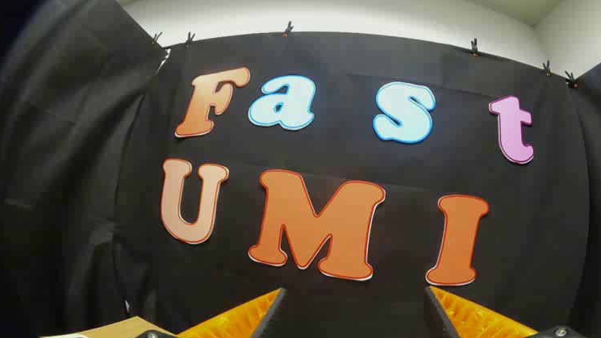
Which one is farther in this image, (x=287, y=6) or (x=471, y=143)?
(x=287, y=6)

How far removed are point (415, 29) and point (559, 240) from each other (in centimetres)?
196.2

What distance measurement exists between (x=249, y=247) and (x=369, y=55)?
2.819ft

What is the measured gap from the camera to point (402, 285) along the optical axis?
60.6 cm

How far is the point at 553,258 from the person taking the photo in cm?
49.6

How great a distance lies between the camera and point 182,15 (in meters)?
2.140

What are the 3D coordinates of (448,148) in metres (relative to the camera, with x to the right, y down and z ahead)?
(0.432, -0.077, 0.690)

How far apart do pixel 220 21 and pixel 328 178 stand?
2.162 metres

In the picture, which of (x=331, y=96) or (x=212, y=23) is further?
(x=212, y=23)

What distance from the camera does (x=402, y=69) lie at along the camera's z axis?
831mm

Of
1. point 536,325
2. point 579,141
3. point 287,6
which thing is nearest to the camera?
point 536,325

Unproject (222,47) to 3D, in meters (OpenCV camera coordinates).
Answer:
(-0.389, -0.628, 1.065)

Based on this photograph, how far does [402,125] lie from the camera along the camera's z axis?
740 millimetres

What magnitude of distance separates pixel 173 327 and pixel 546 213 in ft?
4.748

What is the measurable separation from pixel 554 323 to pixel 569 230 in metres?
0.398

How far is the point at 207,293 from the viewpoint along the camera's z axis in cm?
75.8

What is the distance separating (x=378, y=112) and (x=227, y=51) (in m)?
0.759

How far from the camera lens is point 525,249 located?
1.766ft

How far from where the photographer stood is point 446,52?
2.736 feet

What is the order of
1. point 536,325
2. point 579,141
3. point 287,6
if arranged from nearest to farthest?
point 536,325 → point 579,141 → point 287,6

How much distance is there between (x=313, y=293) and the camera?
659 millimetres

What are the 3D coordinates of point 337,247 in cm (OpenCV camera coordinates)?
(9.3, 23.9, 67.3)

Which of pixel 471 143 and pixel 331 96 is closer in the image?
pixel 471 143
